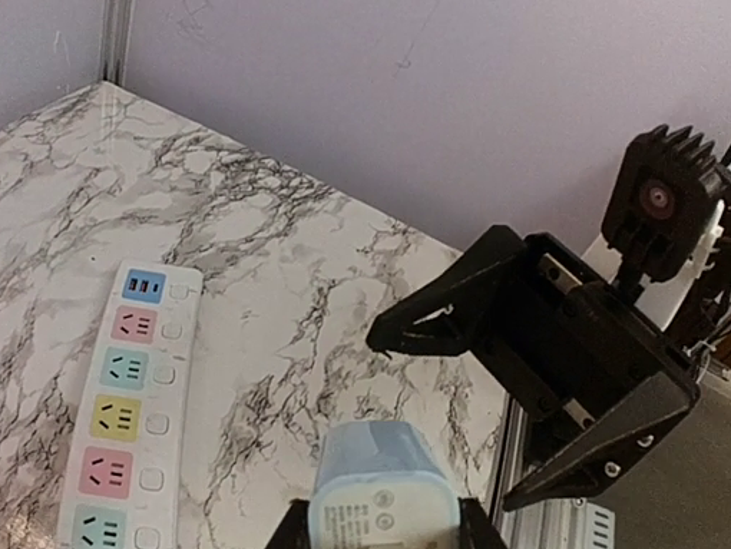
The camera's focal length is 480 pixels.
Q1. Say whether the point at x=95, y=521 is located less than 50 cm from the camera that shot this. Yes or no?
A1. yes

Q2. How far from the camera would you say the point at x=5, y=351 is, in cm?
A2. 32.2 cm

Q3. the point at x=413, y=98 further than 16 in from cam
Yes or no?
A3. yes

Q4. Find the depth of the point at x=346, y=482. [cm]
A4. 7.8 cm

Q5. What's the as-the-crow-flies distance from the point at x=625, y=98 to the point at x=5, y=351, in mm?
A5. 678 mm

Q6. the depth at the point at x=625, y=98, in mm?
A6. 484 mm

